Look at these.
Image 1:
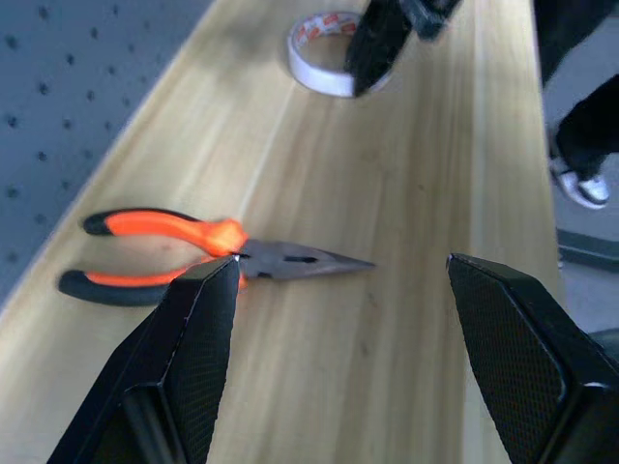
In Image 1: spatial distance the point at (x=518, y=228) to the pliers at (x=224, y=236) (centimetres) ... 16.6
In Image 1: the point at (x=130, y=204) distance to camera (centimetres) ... 21.8
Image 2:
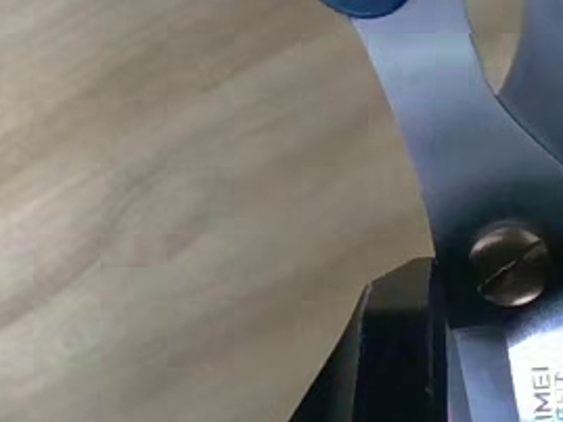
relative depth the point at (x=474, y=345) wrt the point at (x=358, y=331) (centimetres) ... 2.2
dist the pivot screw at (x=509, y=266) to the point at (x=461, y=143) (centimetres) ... 1.6
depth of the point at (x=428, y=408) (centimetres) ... 7.0
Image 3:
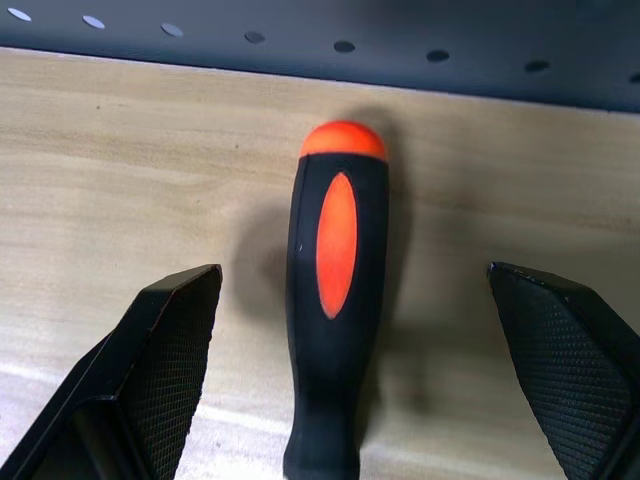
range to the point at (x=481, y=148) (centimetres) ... 11.5
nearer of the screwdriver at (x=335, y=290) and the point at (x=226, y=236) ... screwdriver at (x=335, y=290)
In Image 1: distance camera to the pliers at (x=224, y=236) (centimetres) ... 20.1
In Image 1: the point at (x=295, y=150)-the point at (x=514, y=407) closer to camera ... point at (x=514, y=407)
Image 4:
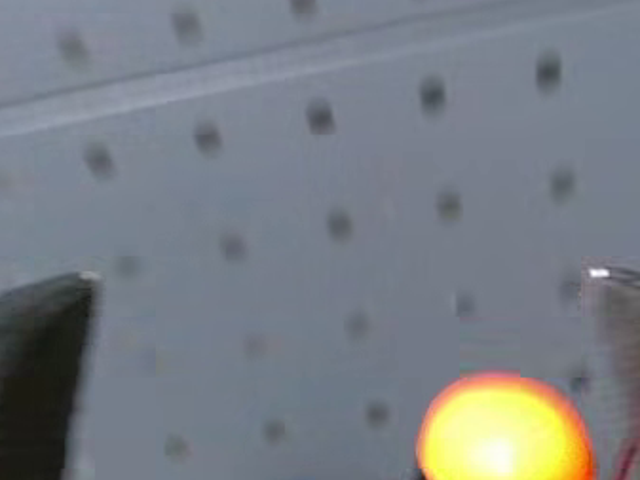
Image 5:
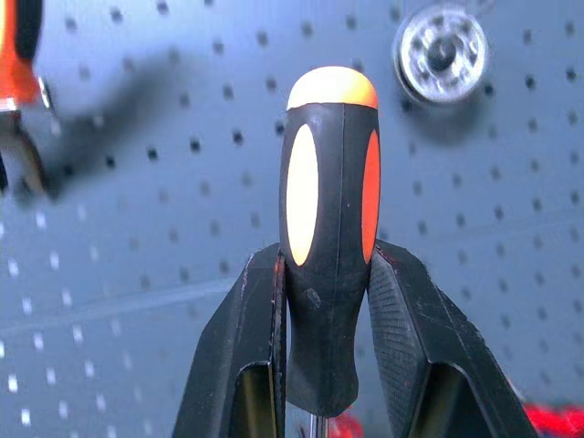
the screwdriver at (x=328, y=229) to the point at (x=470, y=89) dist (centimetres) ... 16.7
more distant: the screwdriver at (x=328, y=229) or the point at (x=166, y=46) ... point at (x=166, y=46)
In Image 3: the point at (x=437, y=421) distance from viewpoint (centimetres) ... 10.6
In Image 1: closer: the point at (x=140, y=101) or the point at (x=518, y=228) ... point at (x=518, y=228)
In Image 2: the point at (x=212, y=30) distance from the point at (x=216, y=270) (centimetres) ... 4.4
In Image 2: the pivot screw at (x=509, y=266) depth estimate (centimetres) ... 9.5
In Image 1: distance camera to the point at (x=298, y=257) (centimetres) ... 19.9
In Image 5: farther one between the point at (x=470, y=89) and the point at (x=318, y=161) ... point at (x=470, y=89)
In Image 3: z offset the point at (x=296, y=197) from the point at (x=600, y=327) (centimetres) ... 3.4
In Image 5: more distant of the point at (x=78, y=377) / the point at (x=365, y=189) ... point at (x=78, y=377)
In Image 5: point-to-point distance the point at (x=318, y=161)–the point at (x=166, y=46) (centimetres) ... 16.8
